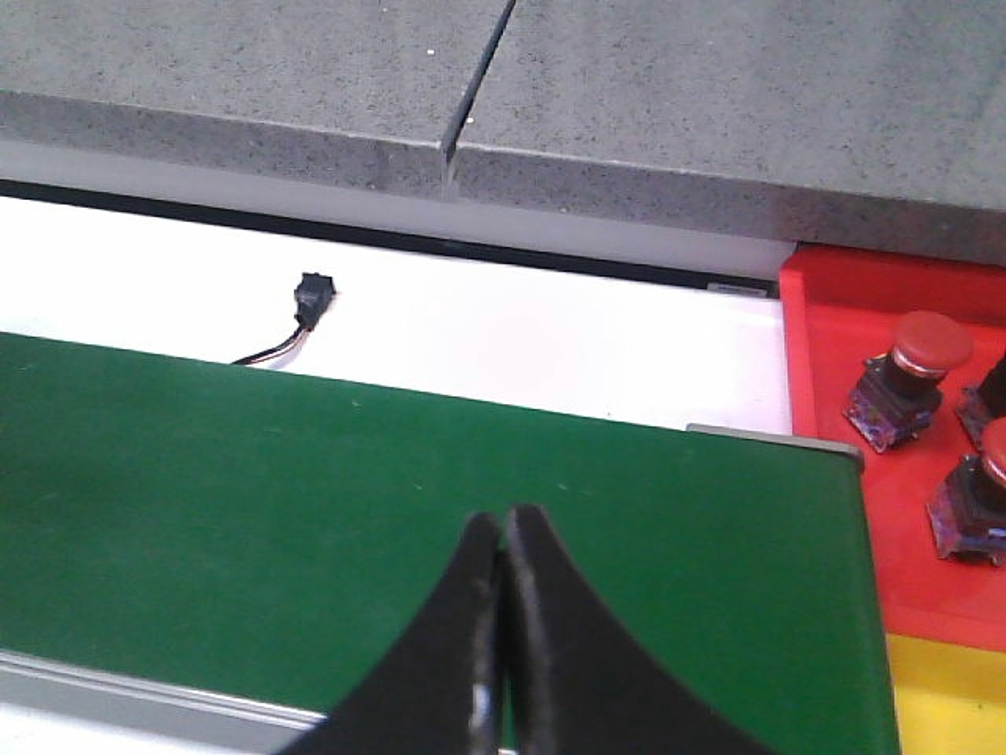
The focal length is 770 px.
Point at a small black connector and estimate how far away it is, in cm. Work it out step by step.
Location: (316, 291)
Endpoints: (300, 325), (322, 276)
Size in pixels = √((322 − 300)² + (325 − 276)²) = 54 px
Physical size ≈ 3.6 cm
Depth = focal length × physical size ÷ size in pixels = 770 × 3.6 ÷ 54 = 51.3 cm
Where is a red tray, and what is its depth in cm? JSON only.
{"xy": [843, 294], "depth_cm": 49.5}
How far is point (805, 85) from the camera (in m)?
0.515
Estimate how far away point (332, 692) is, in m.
0.278
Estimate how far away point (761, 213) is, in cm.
45.6
